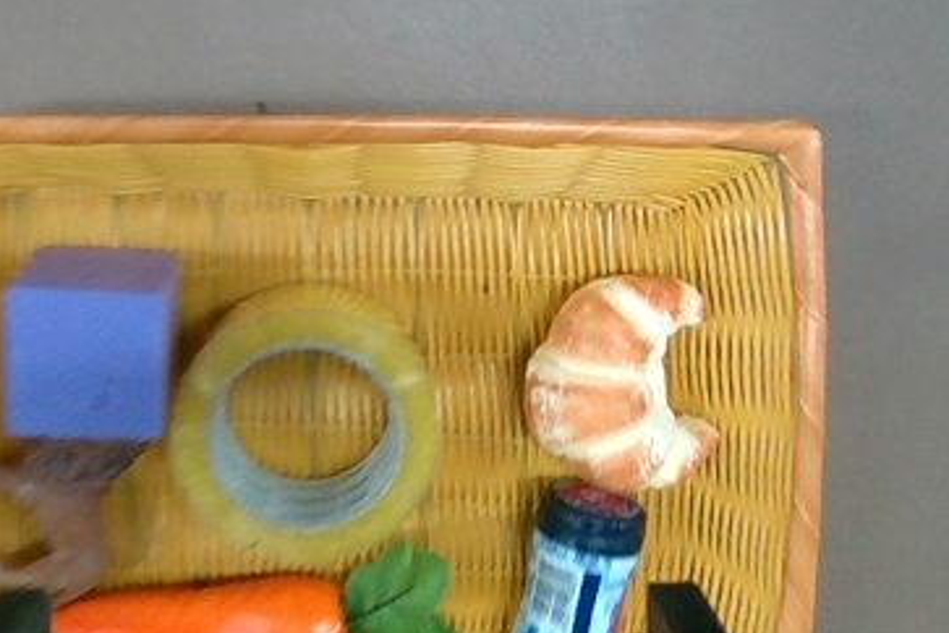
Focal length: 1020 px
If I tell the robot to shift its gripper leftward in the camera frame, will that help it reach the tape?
yes
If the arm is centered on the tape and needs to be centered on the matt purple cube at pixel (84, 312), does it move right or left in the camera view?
left
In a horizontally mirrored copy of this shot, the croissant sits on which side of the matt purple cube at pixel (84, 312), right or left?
left
